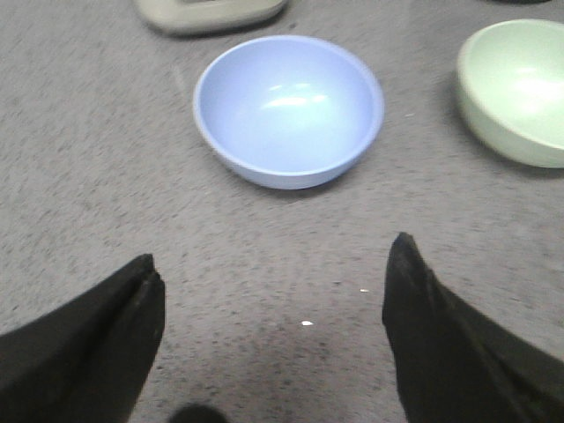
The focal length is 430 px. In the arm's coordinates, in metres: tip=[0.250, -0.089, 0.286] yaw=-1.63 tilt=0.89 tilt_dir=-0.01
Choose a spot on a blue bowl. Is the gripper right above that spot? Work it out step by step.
Blue bowl: at (288, 106)
Where the gripper would land: (285, 392)
Gap right in the picture ≈ -0.001 m
Gap up in the picture ≈ 0.216 m
Picture right, in the arm's axes = (cos(yaw), sin(yaw)) = (cos(-1.63), sin(-1.63)) = (-0.059, -0.998)
Picture up, in the arm's axes = (-sin(yaw), cos(yaw)) = (0.998, -0.059)
Move = gap right × picture right + gap up × picture up = -0.001 × (-0.059, -0.998) + 0.216 × (0.998, -0.059) = (0.216, -0.012) m
Goal = tip + move = (0.250, -0.089) + (0.216, -0.012) = (0.466, -0.101) m
Distance to move = √(0.216² + (-0.012)²) = 0.216 m
Lined up (within 0.02 m)? 0.216 ≥ 0.02, so no
